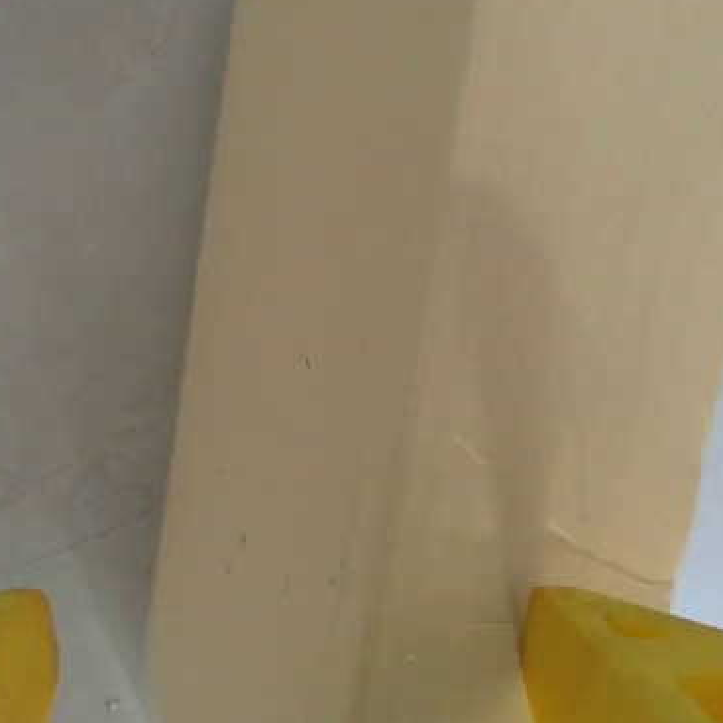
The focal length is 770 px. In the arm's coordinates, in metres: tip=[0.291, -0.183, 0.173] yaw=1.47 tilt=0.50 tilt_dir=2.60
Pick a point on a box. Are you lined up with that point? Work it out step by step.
Box: at (450, 358)
Spot straight below the gripper: (183, 465)
Error right in the image ≈ 0.018 m
Error up in the image ≈ 0.033 m
Image right, in the arm's axes = (cos(yaw), sin(yaw)) = (cos(1.47), sin(1.47)) = (0.101, 0.995)
Image up, in the arm's axes = (-sin(yaw), cos(yaw)) = (-0.995, 0.101)
Move = error right × image right + error up × image up = 0.018 × (0.101, 0.995) + 0.033 × (-0.995, 0.101) = (-0.031, 0.021) m
Goal = tip + move = (0.291, -0.183) + (-0.031, 0.021) = (0.260, -0.162) m
Length of the move = √((-0.031)² + 0.021²) = 0.037 m
Lined up (within 0.02 m)? 0.037 ≥ 0.02, so no
